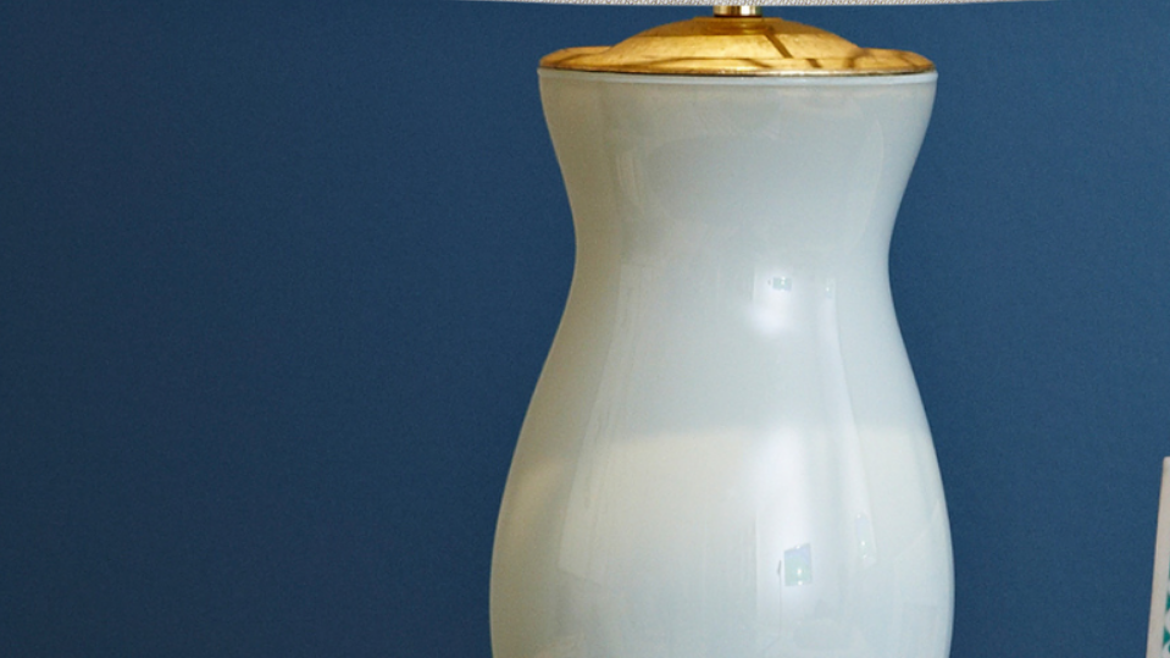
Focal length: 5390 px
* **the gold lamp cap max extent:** 0.1 m
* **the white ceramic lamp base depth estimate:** 1.3 m
